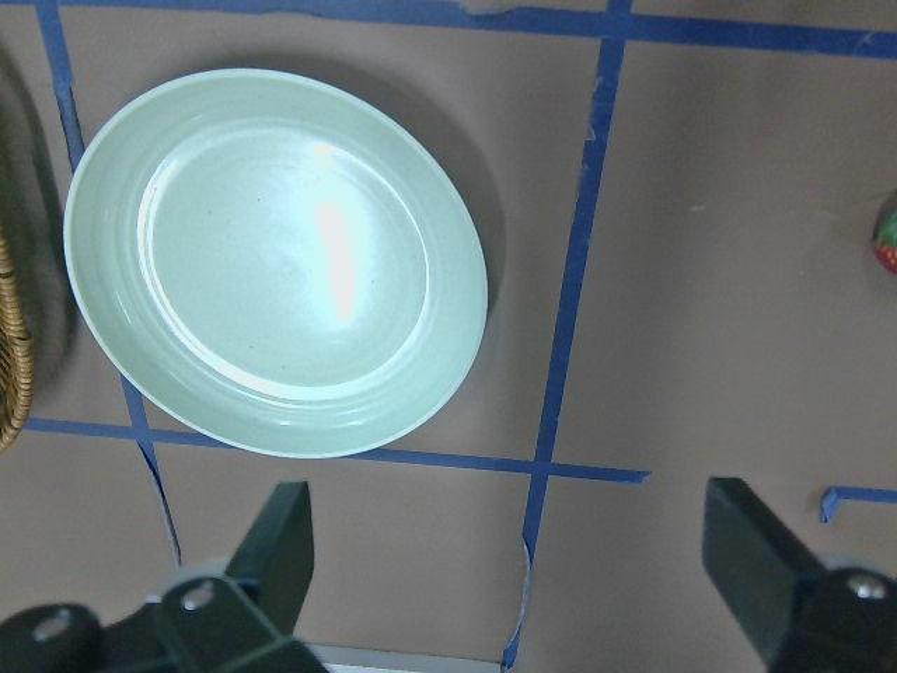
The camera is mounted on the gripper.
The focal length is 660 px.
(1) how far left right up down to get on the plate @ (275, 255)
A: left: 4.1 in and up: 1.7 in
B: right: 4.1 in and up: 1.7 in
C: left: 4.1 in and down: 1.7 in
D: right: 4.1 in and down: 1.7 in
Solution: A
(2) How much approach distance remains between the fingertips and the plate @ (275, 255)?
A: 19.9 in
B: 6.6 in
C: 3.8 in
D: 11.4 in
Solution: B
